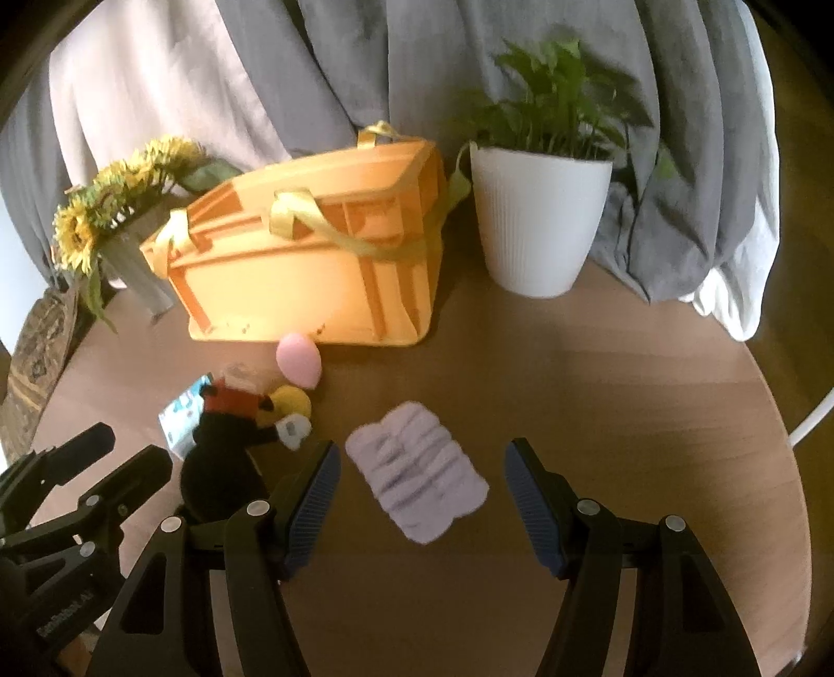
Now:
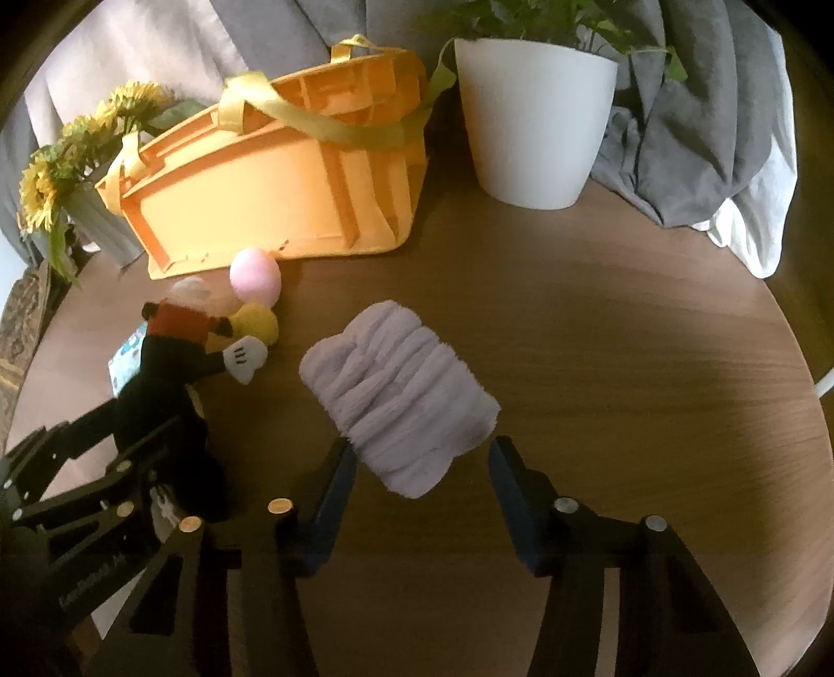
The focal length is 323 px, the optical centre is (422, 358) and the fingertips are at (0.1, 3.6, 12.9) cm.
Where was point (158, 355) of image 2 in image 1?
[220, 428]
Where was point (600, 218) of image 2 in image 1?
[594, 301]
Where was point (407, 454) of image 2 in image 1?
[422, 515]
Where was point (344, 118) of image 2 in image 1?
[379, 242]
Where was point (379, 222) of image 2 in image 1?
[404, 320]
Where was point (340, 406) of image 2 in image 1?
[376, 476]
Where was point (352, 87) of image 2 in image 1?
[385, 211]
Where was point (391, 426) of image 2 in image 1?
[413, 495]
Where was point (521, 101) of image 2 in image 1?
[526, 208]
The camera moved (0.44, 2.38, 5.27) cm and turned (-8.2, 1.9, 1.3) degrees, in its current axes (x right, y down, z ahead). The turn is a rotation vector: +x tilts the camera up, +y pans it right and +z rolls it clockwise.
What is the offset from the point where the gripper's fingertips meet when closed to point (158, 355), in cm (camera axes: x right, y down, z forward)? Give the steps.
Match in image 1: (220, 428)
Lens distortion: too large to triangulate
Depth ≈ 12.7 cm
Right of the camera ≈ -13.8 cm
Down from the camera ≈ -0.1 cm
Offset = (right, down, depth) - fingertips = (-13.8, -0.1, 12.7) - (0.1, 3.6, 12.9) = (-13.9, -3.7, -0.2) cm
Would the fingertips close on that exact spot? no
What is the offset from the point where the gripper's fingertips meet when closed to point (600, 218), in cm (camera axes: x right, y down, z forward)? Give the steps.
Match in image 1: (594, 301)
Lens distortion: too large to triangulate
Depth ≈ 24.8 cm
Right of the camera ≈ 16.8 cm
Down from the camera ≈ -13.1 cm
Offset = (right, down, depth) - fingertips = (16.8, -13.1, 24.8) - (0.1, 3.6, 12.9) = (16.7, -16.7, 11.9) cm
Would the fingertips close on that exact spot? no
